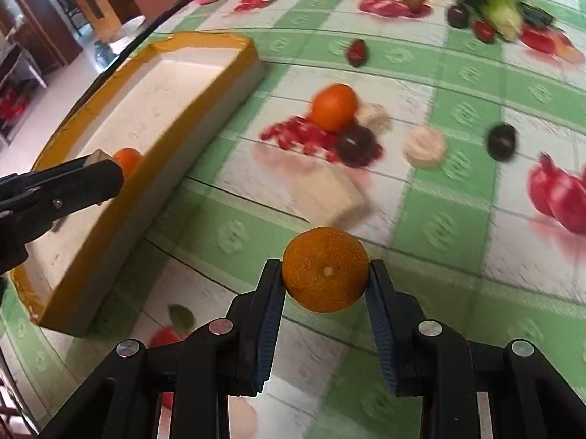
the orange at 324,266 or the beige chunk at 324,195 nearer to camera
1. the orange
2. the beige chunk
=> 1
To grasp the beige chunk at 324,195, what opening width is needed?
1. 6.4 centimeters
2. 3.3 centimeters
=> 2
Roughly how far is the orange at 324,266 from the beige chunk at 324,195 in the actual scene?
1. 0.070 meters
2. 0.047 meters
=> 1
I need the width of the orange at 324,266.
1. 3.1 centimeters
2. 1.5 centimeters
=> 1
